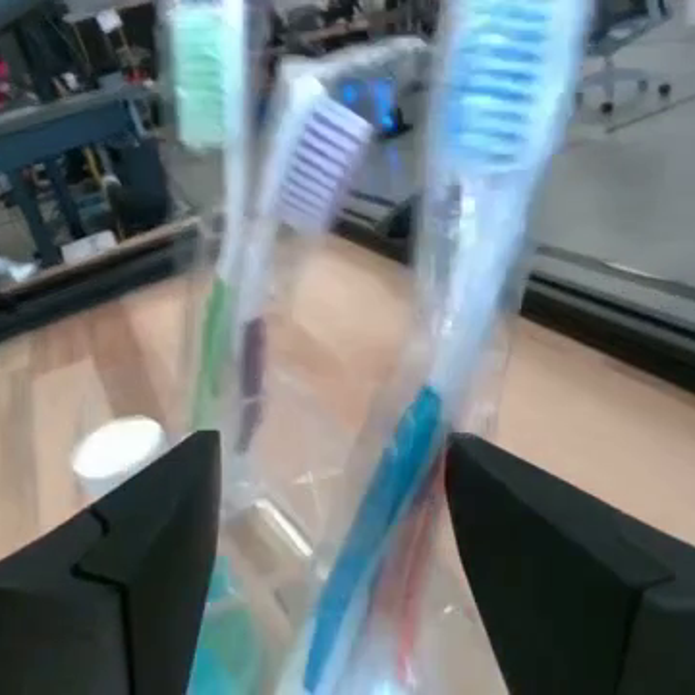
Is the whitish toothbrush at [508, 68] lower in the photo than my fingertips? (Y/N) N
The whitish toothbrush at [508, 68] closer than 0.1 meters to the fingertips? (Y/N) Y
